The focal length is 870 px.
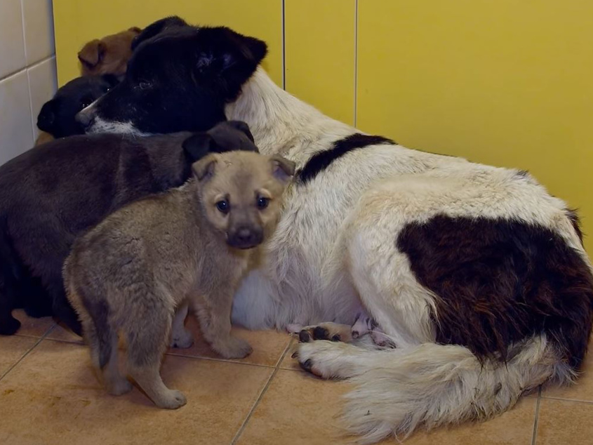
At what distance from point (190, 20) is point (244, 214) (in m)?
1.14

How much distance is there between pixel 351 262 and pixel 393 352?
0.32 metres

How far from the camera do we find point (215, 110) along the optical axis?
2955mm

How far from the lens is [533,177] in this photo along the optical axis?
292 centimetres

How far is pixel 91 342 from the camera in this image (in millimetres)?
2525

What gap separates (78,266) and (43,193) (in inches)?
16.2

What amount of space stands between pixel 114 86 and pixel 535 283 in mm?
1586

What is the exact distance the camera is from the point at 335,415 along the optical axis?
100 inches

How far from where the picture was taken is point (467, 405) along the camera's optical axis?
2467 millimetres

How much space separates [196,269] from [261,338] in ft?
1.73

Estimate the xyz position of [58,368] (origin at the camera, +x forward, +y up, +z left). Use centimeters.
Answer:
(280, -47, 77)

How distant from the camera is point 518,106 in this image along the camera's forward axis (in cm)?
317

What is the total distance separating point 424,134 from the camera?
330 cm

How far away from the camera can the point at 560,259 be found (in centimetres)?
258

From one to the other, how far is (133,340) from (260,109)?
986 mm

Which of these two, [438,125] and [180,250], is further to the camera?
[438,125]

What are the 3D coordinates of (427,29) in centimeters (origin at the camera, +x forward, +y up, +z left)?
(313, 69, -47)

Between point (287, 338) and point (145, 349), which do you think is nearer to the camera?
point (145, 349)

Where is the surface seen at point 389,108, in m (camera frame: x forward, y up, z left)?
(3.29, 0.43, -0.35)

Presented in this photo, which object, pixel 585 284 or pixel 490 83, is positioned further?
pixel 490 83

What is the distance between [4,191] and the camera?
8.90 feet
